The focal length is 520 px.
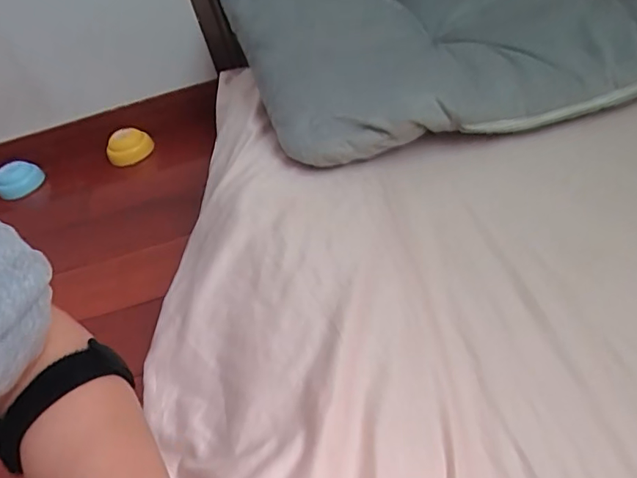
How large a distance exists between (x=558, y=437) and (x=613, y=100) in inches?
18.07

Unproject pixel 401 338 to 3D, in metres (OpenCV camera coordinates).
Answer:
(0.067, 0.081, 0.420)

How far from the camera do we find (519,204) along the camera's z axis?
21.01 inches

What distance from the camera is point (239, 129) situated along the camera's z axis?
713mm

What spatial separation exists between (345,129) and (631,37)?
39.5cm

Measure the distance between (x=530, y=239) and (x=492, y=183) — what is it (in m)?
0.089

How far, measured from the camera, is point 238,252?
53.3 centimetres

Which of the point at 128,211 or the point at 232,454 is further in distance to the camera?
the point at 128,211

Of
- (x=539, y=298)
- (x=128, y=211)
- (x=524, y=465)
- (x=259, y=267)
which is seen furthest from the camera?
(x=128, y=211)

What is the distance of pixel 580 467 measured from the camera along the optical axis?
359 millimetres

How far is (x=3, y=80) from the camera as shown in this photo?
1001 millimetres

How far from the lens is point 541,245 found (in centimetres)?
49.4

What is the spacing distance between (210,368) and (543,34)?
61.3cm

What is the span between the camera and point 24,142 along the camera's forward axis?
1062mm

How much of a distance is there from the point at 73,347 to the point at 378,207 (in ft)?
1.123

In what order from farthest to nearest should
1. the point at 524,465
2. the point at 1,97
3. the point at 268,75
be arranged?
1. the point at 1,97
2. the point at 268,75
3. the point at 524,465

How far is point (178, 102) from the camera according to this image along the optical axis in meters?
1.023

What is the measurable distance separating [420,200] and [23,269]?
1.291 ft

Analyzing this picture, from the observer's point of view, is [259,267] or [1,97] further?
[1,97]

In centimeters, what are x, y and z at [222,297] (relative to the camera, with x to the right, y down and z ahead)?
(-9.4, 5.7, 50.7)

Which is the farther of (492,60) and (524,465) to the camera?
(492,60)

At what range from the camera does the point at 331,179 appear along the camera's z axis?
601 mm

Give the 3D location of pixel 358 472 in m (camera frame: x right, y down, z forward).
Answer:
(0.027, 0.157, 0.348)
